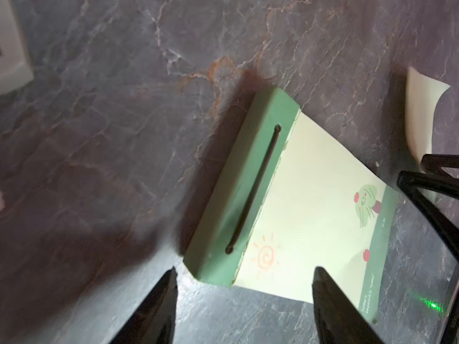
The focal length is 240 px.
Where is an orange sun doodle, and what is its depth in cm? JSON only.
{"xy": [265, 259], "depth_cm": 12.3}
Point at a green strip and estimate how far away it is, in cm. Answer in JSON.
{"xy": [211, 265], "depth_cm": 10.4}
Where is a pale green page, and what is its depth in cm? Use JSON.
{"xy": [311, 229], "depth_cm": 13.9}
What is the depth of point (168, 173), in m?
0.109
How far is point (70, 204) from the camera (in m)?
0.090
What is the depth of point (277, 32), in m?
0.138
